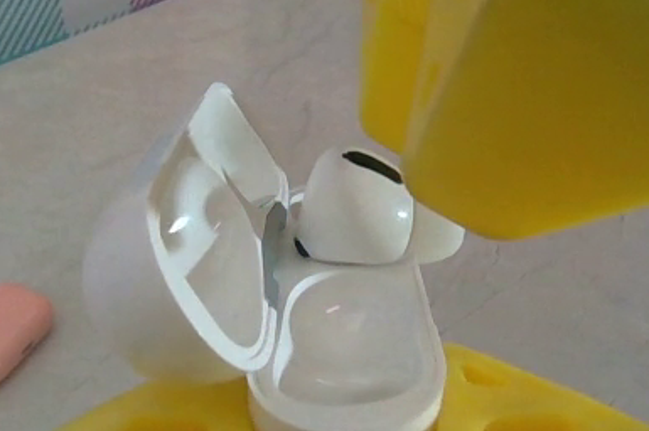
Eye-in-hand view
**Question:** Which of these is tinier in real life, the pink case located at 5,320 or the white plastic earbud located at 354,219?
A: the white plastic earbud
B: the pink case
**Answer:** A

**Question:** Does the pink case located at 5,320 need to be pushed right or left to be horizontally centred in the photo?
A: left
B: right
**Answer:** B

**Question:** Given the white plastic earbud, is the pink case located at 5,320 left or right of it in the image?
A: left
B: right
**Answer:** A

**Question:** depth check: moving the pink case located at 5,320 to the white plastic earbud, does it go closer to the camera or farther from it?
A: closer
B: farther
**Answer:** A

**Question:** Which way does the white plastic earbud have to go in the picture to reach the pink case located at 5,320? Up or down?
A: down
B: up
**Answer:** A

